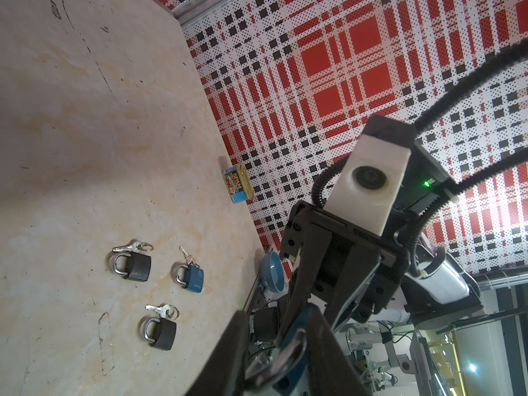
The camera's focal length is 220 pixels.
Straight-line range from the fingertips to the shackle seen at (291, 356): 0.020 meters.
